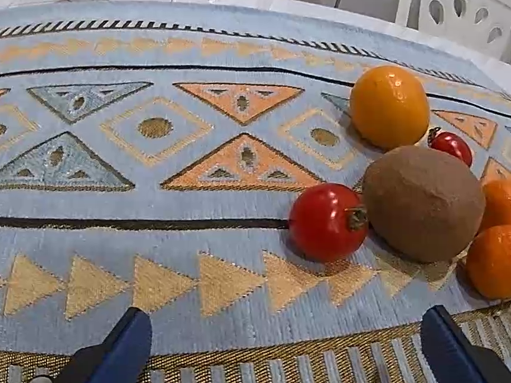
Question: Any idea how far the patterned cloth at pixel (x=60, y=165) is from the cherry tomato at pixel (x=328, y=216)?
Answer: Straight line: 13.1 centimetres.

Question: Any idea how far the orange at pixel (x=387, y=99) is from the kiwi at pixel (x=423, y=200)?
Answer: Straight line: 7.9 centimetres.

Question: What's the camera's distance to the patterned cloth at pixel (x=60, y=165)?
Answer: Estimated at 15.7 centimetres.

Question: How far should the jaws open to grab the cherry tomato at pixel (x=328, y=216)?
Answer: It's about 3.2 centimetres across.

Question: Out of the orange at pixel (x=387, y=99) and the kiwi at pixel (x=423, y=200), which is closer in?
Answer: It looks like the kiwi is nearer.

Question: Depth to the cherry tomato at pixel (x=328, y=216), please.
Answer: Approximately 14.4 centimetres.

